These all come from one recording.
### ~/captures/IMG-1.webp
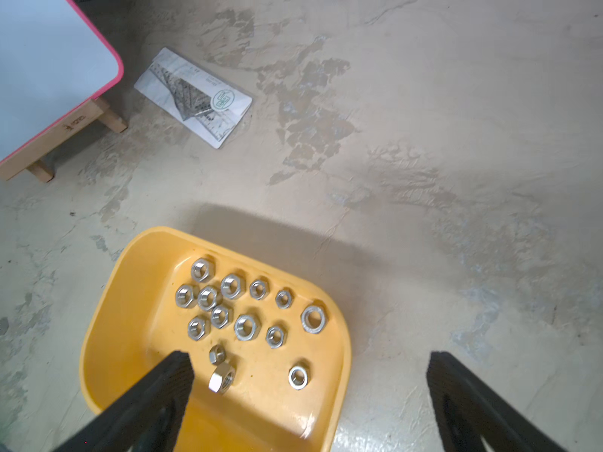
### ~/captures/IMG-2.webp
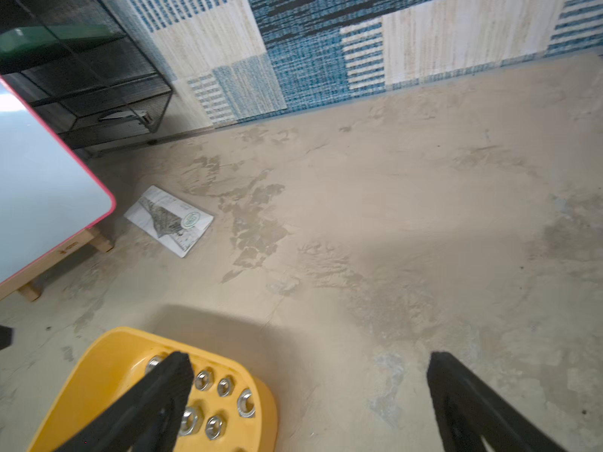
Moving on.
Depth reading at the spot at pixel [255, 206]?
About 0.429 m from the camera.
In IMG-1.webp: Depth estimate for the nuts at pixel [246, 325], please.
0.278 m.
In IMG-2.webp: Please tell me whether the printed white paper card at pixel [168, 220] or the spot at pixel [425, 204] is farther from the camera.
The printed white paper card at pixel [168, 220] is farther.
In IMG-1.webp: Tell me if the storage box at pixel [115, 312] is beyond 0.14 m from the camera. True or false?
True
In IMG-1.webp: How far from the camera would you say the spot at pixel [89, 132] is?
The camera is 0.442 m from the spot at pixel [89, 132].
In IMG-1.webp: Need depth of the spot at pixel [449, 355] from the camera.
The spot at pixel [449, 355] sits about 0.088 m away.
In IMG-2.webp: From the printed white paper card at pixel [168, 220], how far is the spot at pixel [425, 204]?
It's about 0.432 m.
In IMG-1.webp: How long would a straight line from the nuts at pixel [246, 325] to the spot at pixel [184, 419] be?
About 0.096 m.
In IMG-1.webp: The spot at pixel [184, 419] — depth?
It's 0.252 m away.
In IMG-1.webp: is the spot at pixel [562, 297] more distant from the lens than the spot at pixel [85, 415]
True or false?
False
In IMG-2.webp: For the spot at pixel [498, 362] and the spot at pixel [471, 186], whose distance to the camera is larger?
It's the spot at pixel [471, 186].
